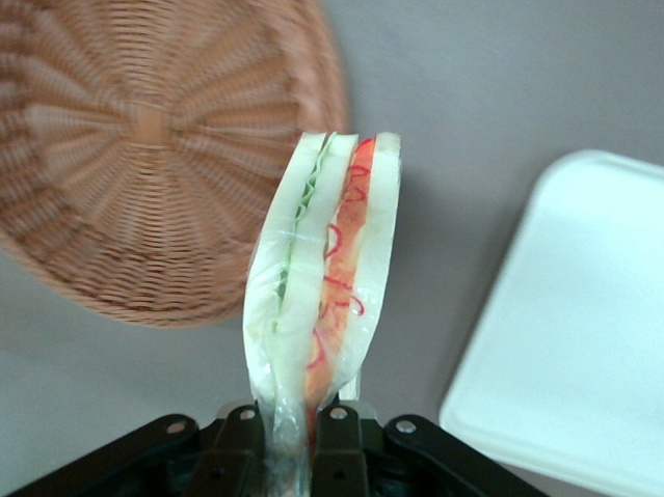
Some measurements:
Checking: how far is pixel x=475, y=473 from my camera right now, in centimeters? Number only.
9.0
Could you check if pixel x=222, y=401 is closer to the camera than 97cm?
Yes.
From the viewpoint of this shot, is pixel x=45, y=417 under 20cm away?
No.
Range to pixel x=99, y=274, in centimeters? Number only.
32.2
Which of the sandwich located at x=324, y=277 and pixel x=583, y=20 is the camera farther from?
pixel x=583, y=20
the camera and pixel x=643, y=133 more than 10cm apart?
Yes.
Length of the straight line joining pixel x=38, y=331 and the sandwich located at x=324, y=277, in centimeters? Number only.
39.8
How far from the camera would you say pixel x=38, y=331 is, in centimeters? Number only.
39.9
